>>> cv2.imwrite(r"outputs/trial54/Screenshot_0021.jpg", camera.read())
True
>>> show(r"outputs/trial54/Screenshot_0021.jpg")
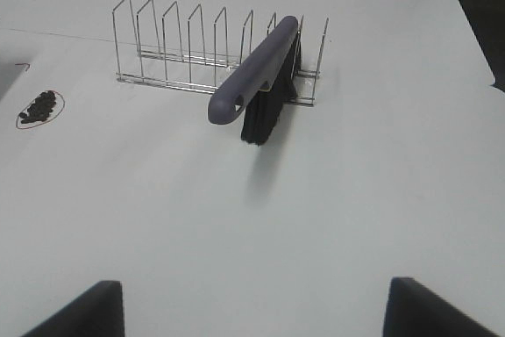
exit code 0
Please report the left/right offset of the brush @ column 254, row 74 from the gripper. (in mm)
Right by 9 millimeters.
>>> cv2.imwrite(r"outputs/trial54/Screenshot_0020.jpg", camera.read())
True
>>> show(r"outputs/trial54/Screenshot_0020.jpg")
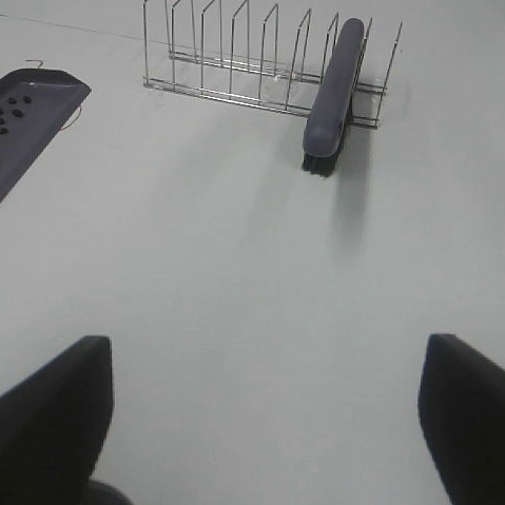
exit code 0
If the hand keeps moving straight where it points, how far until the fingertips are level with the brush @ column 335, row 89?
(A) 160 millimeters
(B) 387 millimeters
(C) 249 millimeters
(B)
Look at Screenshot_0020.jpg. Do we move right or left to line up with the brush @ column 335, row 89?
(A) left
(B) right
(B)
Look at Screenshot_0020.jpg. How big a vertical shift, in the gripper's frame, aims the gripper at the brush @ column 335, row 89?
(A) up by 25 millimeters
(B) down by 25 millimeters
(A)
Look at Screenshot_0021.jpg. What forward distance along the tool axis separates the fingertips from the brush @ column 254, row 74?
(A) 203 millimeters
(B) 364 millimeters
(B)
